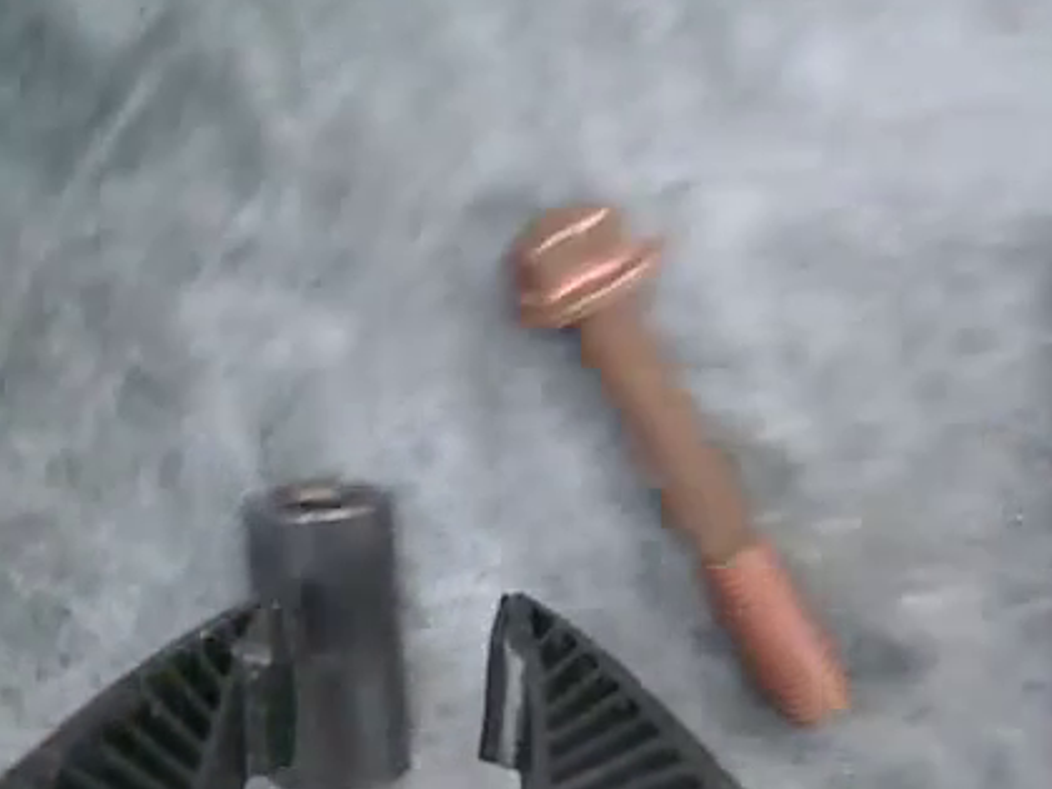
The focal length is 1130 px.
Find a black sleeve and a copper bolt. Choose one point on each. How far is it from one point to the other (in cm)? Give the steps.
Black sleeve: pixel (326, 632), depth ~ 12.7 cm
Copper bolt: pixel (675, 457), depth ~ 13.8 cm
Offset across the image ~ 4.6 cm
Depth offset = 13.8 - 12.7 = 1.1 cm
Total distance = sqrt(offset across the image**2 + depth offset**2) = sqrt(4.6**2 + 1.1**2) = 4.7 cm
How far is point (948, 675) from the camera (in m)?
0.157
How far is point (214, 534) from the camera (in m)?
0.136
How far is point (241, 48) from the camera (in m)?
0.133
